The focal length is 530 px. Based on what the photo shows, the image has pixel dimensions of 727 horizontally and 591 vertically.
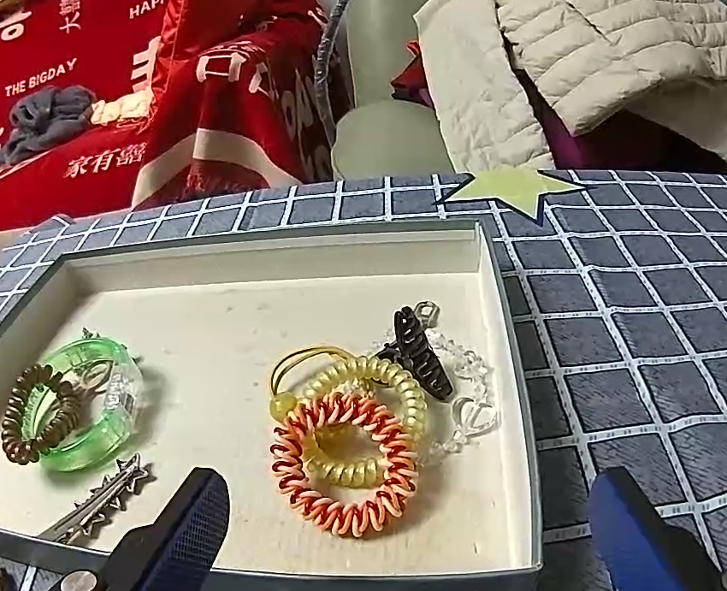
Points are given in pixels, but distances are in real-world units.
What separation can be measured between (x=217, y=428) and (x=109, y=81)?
59.30 inches

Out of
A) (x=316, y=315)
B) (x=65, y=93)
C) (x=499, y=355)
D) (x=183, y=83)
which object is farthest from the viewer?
(x=65, y=93)

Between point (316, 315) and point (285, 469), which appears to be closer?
point (285, 469)

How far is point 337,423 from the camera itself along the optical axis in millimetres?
204

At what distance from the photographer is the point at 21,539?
149 mm

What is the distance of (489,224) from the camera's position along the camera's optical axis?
1.192 ft

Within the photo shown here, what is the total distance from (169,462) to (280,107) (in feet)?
2.62

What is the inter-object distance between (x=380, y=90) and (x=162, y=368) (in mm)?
892

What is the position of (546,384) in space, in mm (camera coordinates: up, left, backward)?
(-41, -84, -230)

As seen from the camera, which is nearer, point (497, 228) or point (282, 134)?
point (497, 228)

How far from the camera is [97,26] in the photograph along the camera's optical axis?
4.358ft

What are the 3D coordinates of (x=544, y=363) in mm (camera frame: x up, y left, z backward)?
(-32, -87, -242)

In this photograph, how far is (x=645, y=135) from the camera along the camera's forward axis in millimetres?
593

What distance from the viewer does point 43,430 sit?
20.7 centimetres

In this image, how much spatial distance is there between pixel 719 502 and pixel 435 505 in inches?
4.57

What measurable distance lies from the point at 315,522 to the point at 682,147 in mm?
681

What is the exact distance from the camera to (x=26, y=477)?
211mm

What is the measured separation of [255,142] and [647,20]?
65.8cm

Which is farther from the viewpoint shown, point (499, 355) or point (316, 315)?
point (316, 315)

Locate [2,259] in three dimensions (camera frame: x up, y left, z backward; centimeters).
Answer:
(4.2, 35.6, -42.8)

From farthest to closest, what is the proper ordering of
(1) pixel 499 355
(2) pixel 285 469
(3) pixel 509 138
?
(3) pixel 509 138
(1) pixel 499 355
(2) pixel 285 469

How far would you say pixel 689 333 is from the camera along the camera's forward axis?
24.5cm

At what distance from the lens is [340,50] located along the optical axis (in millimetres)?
1474
